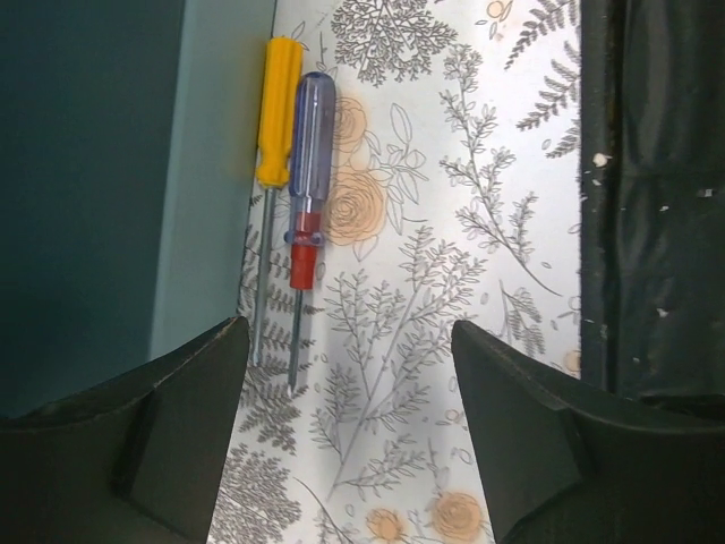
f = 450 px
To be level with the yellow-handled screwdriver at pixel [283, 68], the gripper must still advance 13 cm.
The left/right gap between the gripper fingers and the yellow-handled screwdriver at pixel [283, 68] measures 3 cm to the left.
